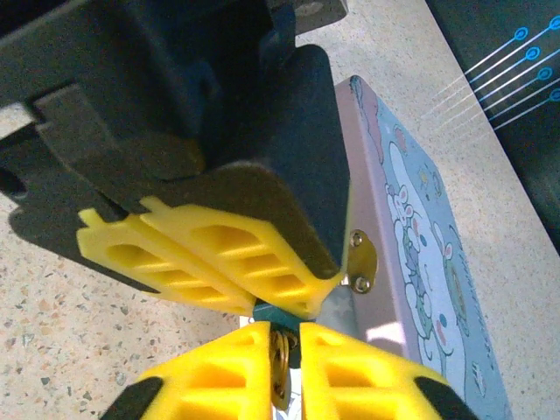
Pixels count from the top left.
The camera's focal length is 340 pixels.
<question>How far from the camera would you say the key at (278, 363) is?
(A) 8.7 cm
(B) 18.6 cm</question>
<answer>(A)</answer>
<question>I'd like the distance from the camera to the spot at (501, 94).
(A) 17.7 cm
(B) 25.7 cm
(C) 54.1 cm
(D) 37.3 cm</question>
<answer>(C)</answer>
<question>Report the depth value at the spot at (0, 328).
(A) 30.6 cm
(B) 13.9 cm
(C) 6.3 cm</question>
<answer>(B)</answer>
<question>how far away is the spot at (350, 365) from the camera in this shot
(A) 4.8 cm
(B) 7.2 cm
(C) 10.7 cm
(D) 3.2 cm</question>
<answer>(B)</answer>
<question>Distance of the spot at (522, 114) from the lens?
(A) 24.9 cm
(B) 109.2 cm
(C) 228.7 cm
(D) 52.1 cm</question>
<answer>(D)</answer>
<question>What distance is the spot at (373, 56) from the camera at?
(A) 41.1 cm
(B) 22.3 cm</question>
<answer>(A)</answer>
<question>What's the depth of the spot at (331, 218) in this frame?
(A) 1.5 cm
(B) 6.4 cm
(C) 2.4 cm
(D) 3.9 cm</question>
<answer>(B)</answer>
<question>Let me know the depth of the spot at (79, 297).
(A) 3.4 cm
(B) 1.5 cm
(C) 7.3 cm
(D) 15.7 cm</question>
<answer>(D)</answer>
